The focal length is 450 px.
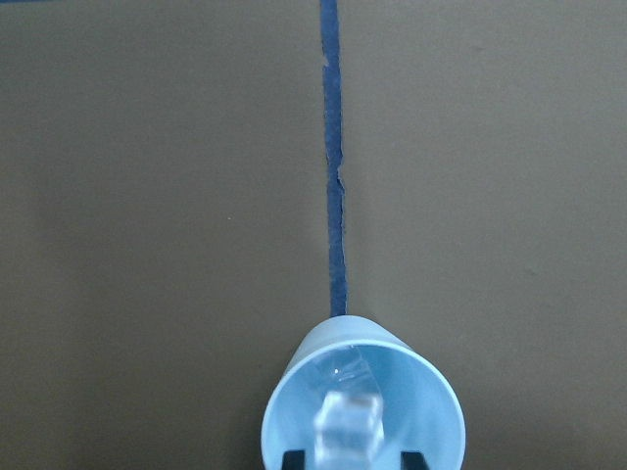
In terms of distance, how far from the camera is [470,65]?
244 millimetres

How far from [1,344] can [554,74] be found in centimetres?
34.1

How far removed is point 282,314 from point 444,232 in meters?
0.10

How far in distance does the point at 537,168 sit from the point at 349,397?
161mm

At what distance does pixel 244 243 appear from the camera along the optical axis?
25.1cm

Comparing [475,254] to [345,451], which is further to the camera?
[475,254]

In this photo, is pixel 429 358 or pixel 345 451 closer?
pixel 345 451

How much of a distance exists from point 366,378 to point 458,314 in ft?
0.20

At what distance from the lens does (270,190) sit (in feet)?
0.82

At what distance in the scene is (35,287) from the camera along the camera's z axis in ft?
0.83

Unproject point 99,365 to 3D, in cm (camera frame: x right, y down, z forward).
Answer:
(-12.2, 7.5, 25.6)

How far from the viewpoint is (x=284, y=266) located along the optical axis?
0.25 m

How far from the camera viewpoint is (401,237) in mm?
250

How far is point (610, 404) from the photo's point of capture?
0.837 feet

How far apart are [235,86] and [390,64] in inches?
3.33

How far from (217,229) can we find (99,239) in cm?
6.6

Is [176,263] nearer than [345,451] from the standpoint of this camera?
No

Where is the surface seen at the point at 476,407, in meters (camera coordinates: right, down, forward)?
(0.091, 0.099, 0.256)

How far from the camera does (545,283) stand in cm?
25.1

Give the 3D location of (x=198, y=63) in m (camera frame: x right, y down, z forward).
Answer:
(-0.063, -0.092, 0.245)

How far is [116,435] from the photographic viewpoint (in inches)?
10.16
